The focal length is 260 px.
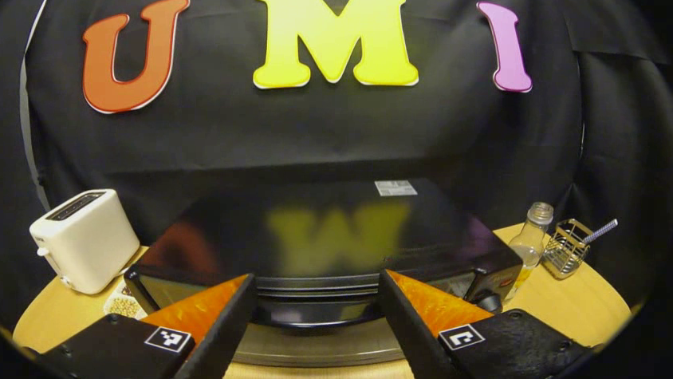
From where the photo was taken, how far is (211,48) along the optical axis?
0.376 m

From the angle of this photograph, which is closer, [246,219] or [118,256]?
[246,219]

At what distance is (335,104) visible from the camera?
447 mm

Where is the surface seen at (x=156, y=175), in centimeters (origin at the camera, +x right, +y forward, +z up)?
(-35.7, 41.6, 2.3)

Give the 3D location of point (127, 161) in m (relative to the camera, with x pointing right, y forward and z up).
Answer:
(-0.433, 0.394, 0.056)

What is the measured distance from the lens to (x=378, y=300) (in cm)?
14.5

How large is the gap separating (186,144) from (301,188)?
28.3cm

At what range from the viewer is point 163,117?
39.3 cm

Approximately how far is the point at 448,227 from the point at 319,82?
371 millimetres

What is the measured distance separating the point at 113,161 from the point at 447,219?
1.996ft

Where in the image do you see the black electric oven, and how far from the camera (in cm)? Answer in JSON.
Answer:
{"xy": [322, 241], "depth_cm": 19.4}

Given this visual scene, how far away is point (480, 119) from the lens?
0.491m

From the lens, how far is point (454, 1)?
390 millimetres

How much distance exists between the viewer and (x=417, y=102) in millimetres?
465

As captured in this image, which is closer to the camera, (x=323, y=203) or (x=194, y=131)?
(x=323, y=203)

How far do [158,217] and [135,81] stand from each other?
33.3 centimetres

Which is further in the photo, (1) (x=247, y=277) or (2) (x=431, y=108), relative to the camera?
(2) (x=431, y=108)

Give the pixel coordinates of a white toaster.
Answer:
[85,239]

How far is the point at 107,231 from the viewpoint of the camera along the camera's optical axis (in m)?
0.309
